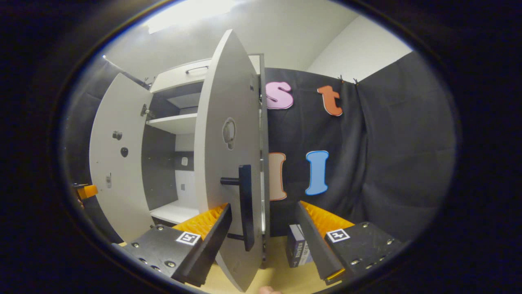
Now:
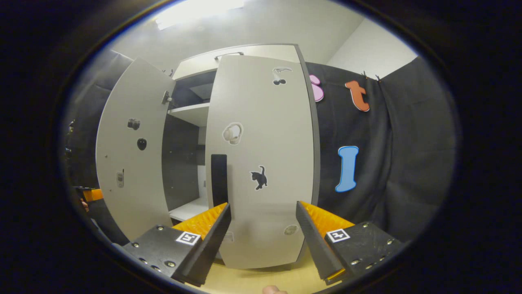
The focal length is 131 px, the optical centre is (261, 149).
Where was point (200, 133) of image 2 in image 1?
[177, 140]
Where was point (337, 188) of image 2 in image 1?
[307, 192]
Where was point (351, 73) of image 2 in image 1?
[327, 78]
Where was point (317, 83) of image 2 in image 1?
[288, 90]
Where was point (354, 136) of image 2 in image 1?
[324, 140]
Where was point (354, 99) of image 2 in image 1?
[325, 103]
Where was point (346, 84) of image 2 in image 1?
[318, 89]
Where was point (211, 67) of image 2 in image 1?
[182, 81]
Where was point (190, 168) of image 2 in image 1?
[168, 172]
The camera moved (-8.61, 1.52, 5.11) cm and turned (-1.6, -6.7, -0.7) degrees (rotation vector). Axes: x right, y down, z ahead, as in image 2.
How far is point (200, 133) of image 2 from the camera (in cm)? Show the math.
In image 1: (177, 140)
Lens distortion: too large to triangulate
Depth ≈ 66.5 cm
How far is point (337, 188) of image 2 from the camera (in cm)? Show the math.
In image 1: (307, 192)
Lens distortion: too large to triangulate
Depth ≈ 66.6 cm
